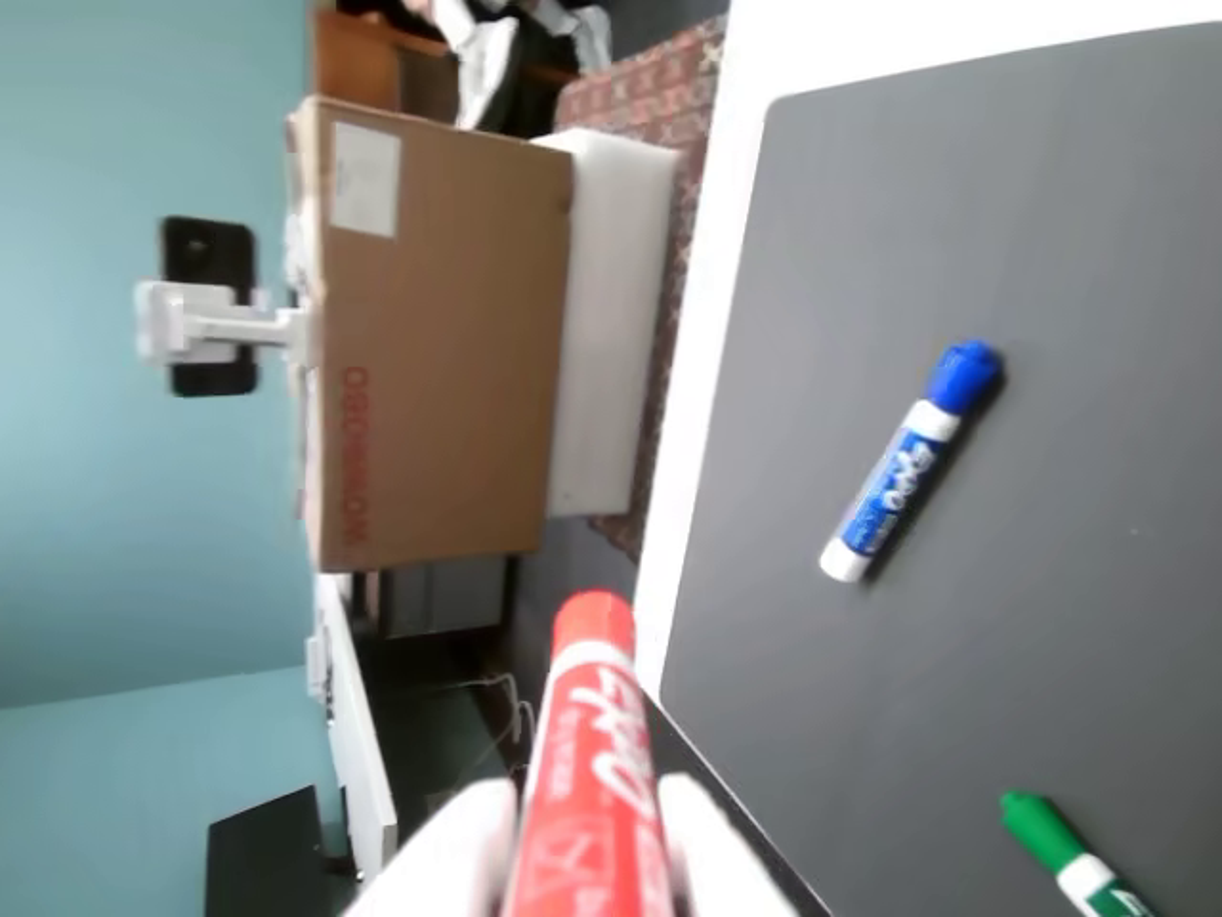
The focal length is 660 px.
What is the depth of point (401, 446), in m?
0.67
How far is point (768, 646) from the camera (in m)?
0.40
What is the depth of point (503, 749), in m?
2.99
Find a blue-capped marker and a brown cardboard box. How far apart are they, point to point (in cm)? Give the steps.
Blue-capped marker: at (909, 463), depth ≈ 28.3 cm
Brown cardboard box: at (426, 335), depth ≈ 63.8 cm
Gap across the image ≈ 32.8 cm
Depth gap = 63.8 − 28.3 = 35.5 cm
Straight-line distance = √(gap across the image² + depth gap²) = √(32.8² + 35.5²) = 48.3 cm
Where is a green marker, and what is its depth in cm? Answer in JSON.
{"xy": [1060, 854], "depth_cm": 23.2}
